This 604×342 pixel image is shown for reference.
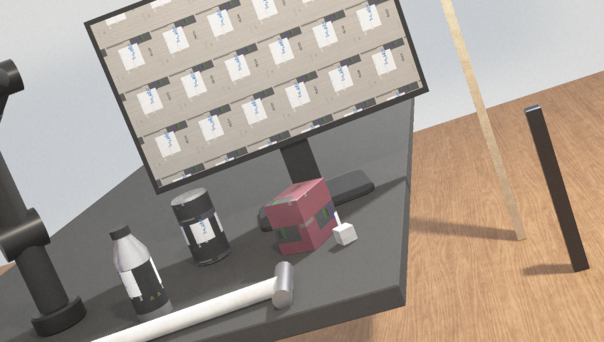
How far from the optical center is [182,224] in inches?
51.37

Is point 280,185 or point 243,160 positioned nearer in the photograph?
point 243,160

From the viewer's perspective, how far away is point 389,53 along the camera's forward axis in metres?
1.412

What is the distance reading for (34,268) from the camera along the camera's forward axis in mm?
1250

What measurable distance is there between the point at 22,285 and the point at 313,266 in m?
0.845

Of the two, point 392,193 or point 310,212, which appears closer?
point 310,212

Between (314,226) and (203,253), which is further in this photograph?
(203,253)

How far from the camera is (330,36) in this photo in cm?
139.8

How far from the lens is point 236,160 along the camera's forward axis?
142.9 centimetres

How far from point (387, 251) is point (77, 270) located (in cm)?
81.4

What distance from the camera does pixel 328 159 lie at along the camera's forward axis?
5.794 feet

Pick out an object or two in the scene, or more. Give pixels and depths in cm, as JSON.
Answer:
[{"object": "can", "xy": [201, 226], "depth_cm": 129.8}, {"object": "monitor", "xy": [252, 80], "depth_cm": 140.2}, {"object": "bottle", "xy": [139, 276], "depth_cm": 113.2}, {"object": "box", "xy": [303, 216], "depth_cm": 117.5}]

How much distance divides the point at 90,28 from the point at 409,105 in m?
0.952

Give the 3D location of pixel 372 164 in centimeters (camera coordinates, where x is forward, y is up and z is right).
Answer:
(157.7, 1.4, 14.5)

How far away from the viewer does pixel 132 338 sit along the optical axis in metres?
1.064

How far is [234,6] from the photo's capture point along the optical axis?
4.510 feet

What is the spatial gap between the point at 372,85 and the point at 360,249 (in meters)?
0.410

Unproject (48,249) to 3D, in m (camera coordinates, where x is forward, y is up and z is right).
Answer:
(1.955, -0.199, -0.642)
